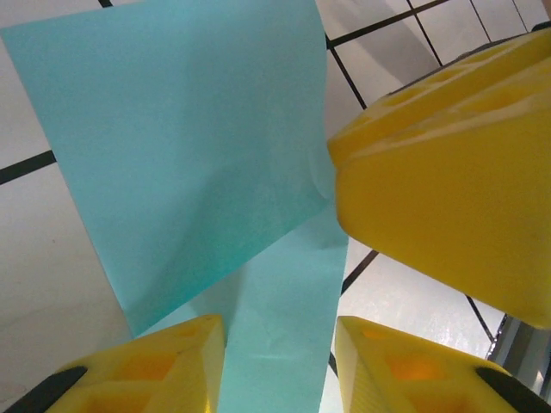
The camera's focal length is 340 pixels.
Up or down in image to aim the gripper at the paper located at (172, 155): up
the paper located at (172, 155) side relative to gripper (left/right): left
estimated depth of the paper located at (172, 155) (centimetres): 12
